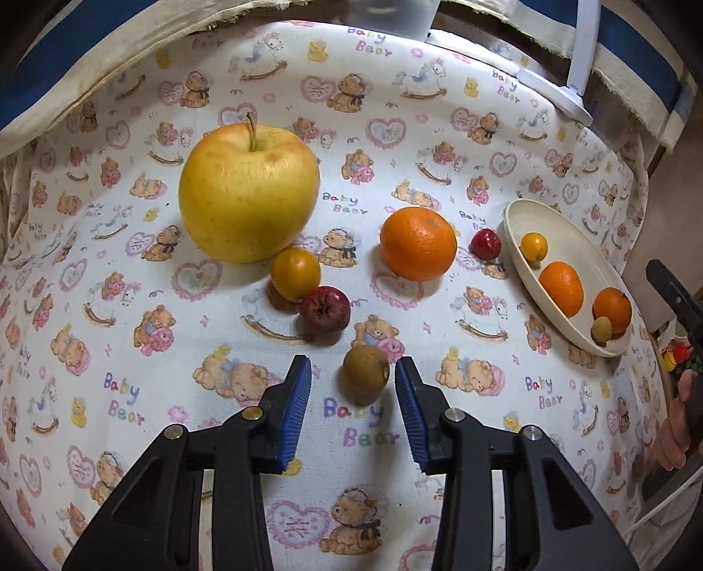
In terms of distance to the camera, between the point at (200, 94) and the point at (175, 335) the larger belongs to the point at (200, 94).
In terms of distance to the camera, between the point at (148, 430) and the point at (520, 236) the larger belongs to the point at (520, 236).
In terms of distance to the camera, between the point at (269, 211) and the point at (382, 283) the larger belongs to the point at (382, 283).
